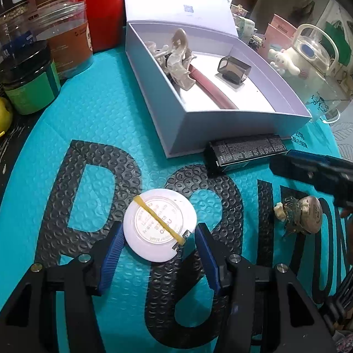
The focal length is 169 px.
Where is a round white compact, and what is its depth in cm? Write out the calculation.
Location: (160, 229)
Edges: (135, 252), (180, 193)
Size in pixels = √((180 − 135)² + (252 − 193)²) = 74 px
True size ≈ 5.5 cm
Distance = focal length × true size / size in pixels = 169 × 5.5 / 74 = 12.6 cm
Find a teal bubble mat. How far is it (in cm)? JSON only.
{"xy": [103, 105], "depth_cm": 16.8}
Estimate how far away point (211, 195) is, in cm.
14.7
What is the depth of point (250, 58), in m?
0.22
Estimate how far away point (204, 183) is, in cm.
15.0
